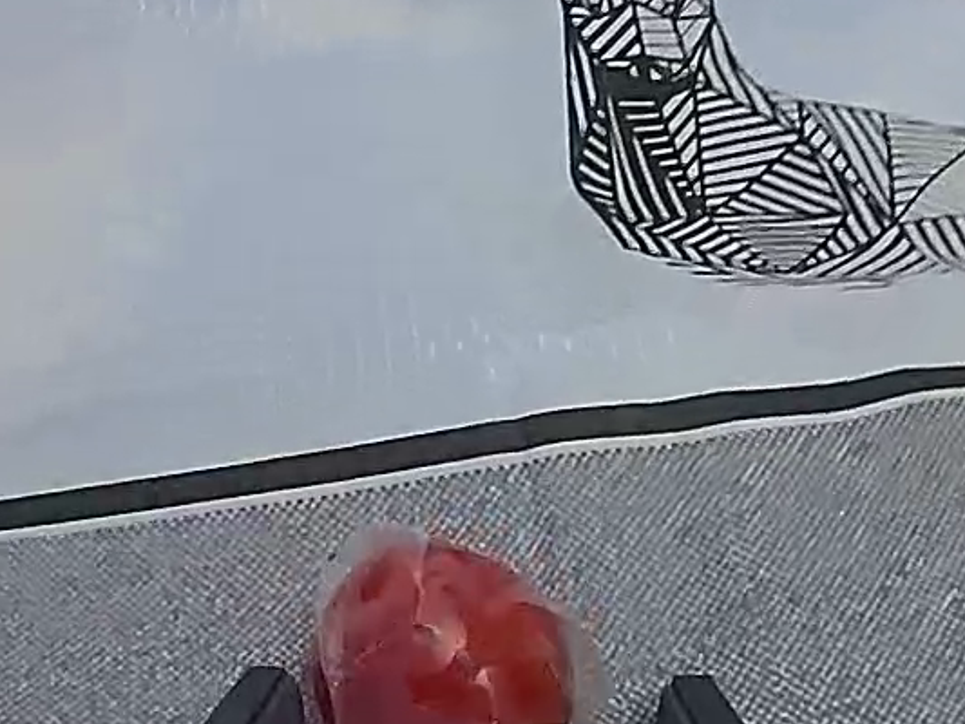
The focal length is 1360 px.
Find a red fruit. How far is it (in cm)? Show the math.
Pixel: (444, 683)
Edge pixels: (313, 646), (574, 702)
Span in pixels = √((574 - 313)² + (702 - 646)²) = 267 px
True span ≈ 2.9 cm
Distance from the camera = focal length × true span / span in pixels = 1360 × 2.9 / 267 = 14.8 cm
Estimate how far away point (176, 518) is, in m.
0.193
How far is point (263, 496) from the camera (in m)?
0.196
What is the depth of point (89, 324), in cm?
22.2
